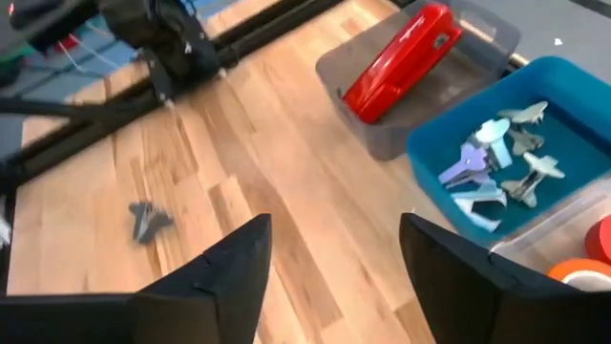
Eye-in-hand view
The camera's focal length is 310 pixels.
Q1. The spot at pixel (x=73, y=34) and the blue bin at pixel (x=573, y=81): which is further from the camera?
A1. The spot at pixel (x=73, y=34).

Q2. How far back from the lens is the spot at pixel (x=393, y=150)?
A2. 36.0cm.

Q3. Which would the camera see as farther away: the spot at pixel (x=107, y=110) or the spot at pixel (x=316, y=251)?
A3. The spot at pixel (x=107, y=110).

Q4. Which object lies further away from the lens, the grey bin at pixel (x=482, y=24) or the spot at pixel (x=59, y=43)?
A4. The spot at pixel (x=59, y=43).

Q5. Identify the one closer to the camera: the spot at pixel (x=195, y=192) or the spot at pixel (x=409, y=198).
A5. The spot at pixel (x=409, y=198).

